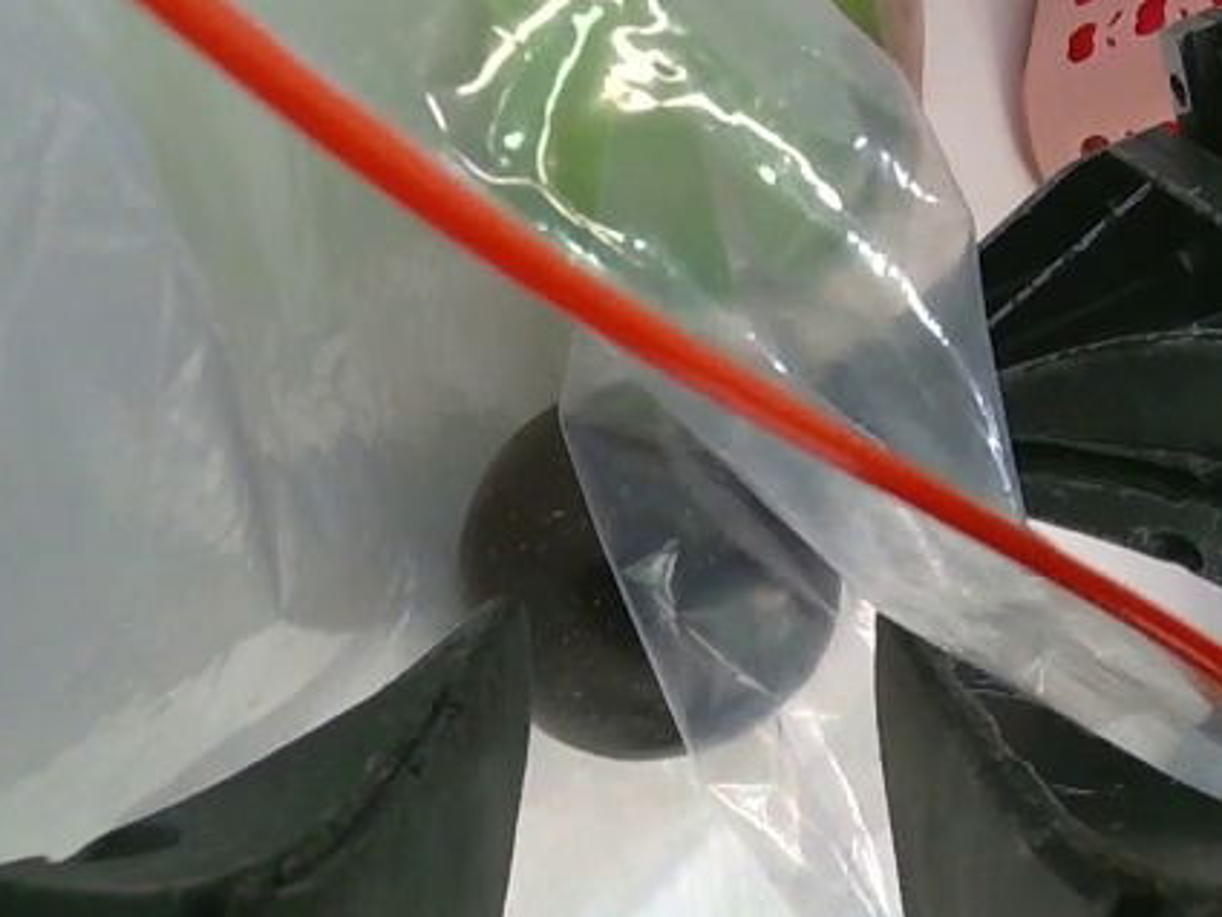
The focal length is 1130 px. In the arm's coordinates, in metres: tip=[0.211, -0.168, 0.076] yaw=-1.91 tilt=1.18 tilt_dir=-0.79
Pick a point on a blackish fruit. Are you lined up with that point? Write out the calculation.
Blackish fruit: at (623, 601)
Spot straight below the gripper: (558, 624)
Gap right in the picture ≈ 0.007 m
Gap up in the picture ≈ 0.004 m
Picture right, in the arm's axes = (cos(yaw), sin(yaw)) = (cos(-1.91), sin(-1.91)) = (-0.333, -0.943)
Picture up, in the arm's axes = (-sin(yaw), cos(yaw)) = (0.943, -0.333)
Move = gap right · picture right + gap up · picture up = 0.007 · (-0.333, -0.943) + 0.004 · (0.943, -0.333) = (0.001, -0.008) m
Target = tip + move = (0.211, -0.168) + (0.001, -0.008) = (0.212, -0.176) m
Length of the move = √(0.001² + (-0.008)²) = 0.008 m
Lined up (within 0.02 m)? 0.008 < 0.02, so yes
